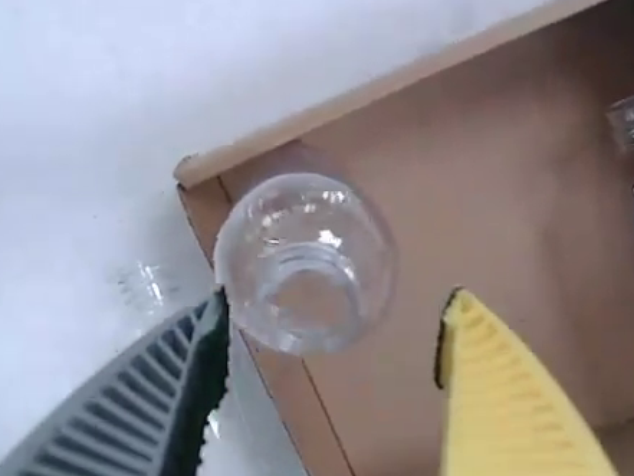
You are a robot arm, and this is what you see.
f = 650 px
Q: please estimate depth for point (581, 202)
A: 22.3 cm
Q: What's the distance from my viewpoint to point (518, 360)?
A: 11.1 cm
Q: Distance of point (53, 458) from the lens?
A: 8.6 cm
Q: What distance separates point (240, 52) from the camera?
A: 20.9 cm
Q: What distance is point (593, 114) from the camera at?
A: 21.7 cm
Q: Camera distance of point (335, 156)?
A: 21.6 cm
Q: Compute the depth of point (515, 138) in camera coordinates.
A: 21.8 cm
